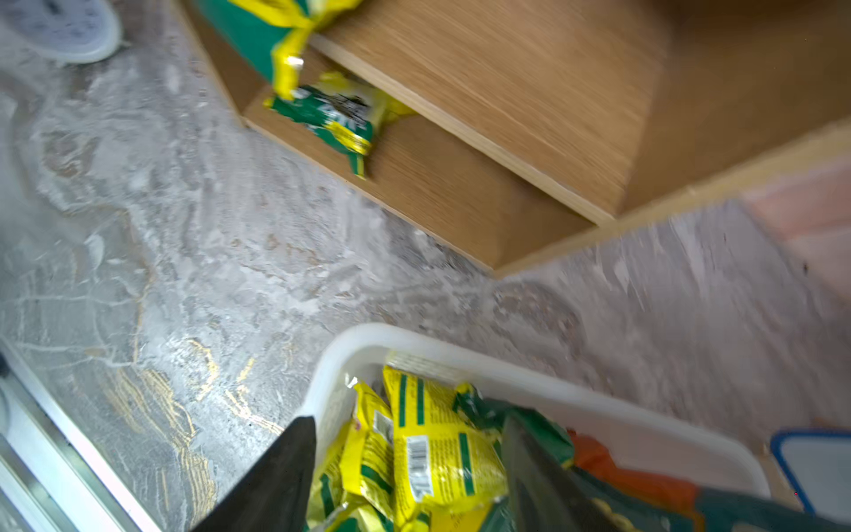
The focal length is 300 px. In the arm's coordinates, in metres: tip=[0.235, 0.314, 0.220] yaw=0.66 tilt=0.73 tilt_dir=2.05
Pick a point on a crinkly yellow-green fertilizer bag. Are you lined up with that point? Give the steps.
Crinkly yellow-green fertilizer bag: at (450, 473)
Where the gripper would land if it went straight down: (382, 379)
Gap right in the image ≈ 0.043 m
Gap up in the image ≈ -0.050 m
Image right, in the arm's axes = (cos(yaw), sin(yaw)) = (cos(0.66), sin(0.66)) = (0.790, 0.613)
Image up, in the arm's axes = (-sin(yaw), cos(yaw)) = (-0.613, 0.790)
Move = gap right × image right + gap up × image up = 0.043 × (0.790, 0.613) + (-0.050) × (-0.613, 0.790) = (0.065, -0.013) m
Target = tip + move = (0.235, 0.314) + (0.065, -0.013) = (0.300, 0.301) m
Length of the move = √(0.065² + (-0.013)²) = 0.066 m
Lined up (within 0.02 m)? 0.066 ≥ 0.02, so no
